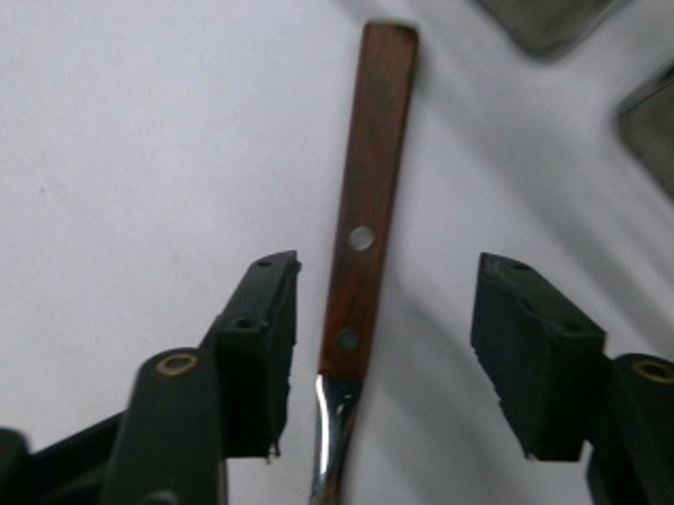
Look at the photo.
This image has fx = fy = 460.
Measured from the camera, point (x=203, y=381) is 6 centimeters away.
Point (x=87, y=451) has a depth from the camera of 6 centimeters.
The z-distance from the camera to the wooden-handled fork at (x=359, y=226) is 12 centimeters.
